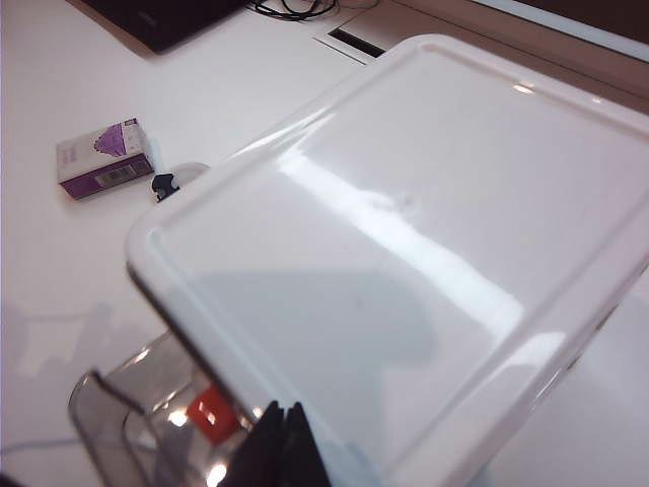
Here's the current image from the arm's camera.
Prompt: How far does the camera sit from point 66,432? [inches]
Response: about 11.3 inches

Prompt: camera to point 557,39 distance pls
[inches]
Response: about 17.8 inches

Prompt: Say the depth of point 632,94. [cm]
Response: about 39.2 centimeters

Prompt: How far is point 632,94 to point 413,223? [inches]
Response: about 13.3 inches

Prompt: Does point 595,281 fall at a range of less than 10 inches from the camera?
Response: yes

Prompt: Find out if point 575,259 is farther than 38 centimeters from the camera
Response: no

